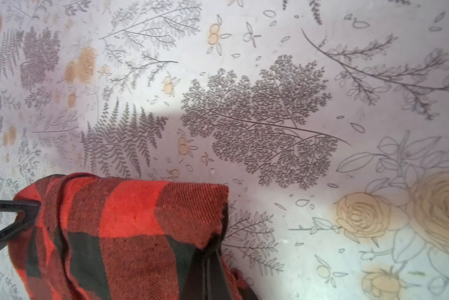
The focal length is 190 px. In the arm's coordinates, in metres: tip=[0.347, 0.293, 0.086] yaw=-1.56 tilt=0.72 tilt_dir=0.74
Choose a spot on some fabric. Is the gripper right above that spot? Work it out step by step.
Fabric: at (101, 259)
Going straight down, the gripper lands at: (249, 220)
Gap right in the image ≈ -0.070 m
Gap up in the image ≈ -0.012 m
Image right, in the arm's axes = (cos(yaw), sin(yaw)) = (cos(-1.56), sin(-1.56)) = (0.011, -1.000)
Image up, in the arm's axes = (-sin(yaw), cos(yaw)) = (1.000, 0.011)
Move = gap right × image right + gap up × image up = -0.070 × (0.011, -1.000) + (-0.012) × (1.000, 0.011) = (-0.013, 0.070) m
Target = tip + move = (0.347, 0.293) + (-0.013, 0.070) = (0.334, 0.363) m
Length of the move = √((-0.013)² + 0.070²) = 0.071 m
Lined up (within 0.02 m)? 0.071 ≥ 0.02, so no
